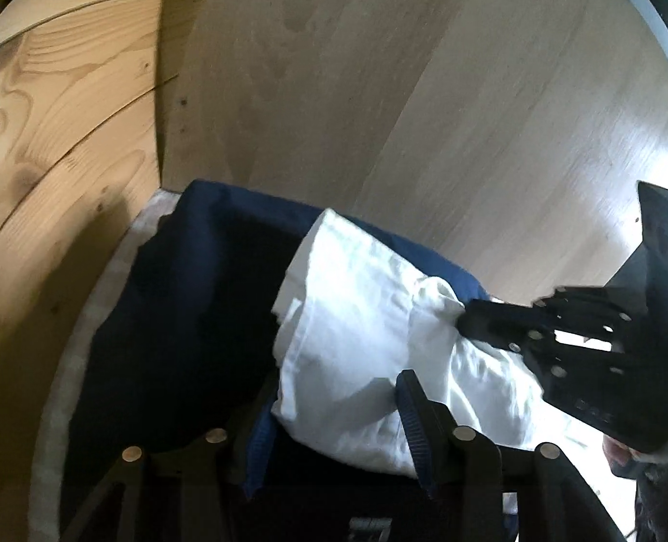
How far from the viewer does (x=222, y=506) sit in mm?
45

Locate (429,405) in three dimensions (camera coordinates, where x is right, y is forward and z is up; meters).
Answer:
(0.031, 0.085, -0.043)

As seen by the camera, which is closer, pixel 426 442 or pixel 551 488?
pixel 551 488

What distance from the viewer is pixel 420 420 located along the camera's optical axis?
0.078 metres

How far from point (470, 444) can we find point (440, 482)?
0.014m

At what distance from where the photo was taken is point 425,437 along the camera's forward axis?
0.071 m

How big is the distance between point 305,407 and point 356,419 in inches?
0.85

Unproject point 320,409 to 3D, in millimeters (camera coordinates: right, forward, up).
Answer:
(-6, 108, -54)

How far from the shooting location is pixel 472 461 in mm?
57

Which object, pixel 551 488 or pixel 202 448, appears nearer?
pixel 551 488

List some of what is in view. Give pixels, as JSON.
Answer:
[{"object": "white cloth", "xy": [371, 339]}, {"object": "navy garment", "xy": [188, 300]}]

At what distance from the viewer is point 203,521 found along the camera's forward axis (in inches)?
1.54

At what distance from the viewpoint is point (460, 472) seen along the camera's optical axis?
57mm

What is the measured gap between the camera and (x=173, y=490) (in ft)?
0.172

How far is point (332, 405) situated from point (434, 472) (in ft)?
0.188

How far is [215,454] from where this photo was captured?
6.2 cm
